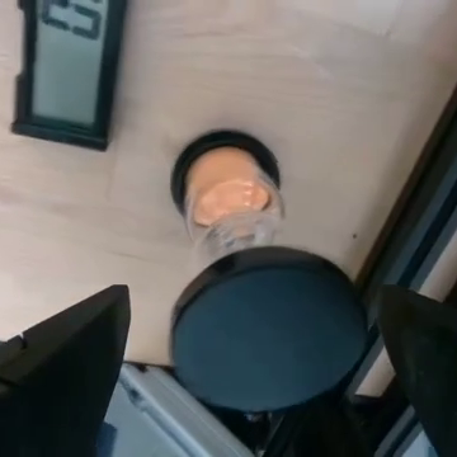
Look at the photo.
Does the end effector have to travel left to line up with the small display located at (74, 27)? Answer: Yes.
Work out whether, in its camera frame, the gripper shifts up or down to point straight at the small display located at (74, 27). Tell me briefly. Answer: Shift up, then it points at the small display located at (74, 27).
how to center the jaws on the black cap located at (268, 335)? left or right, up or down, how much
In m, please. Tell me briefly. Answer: That's 0.003 meters to the right and 0.005 meters down.
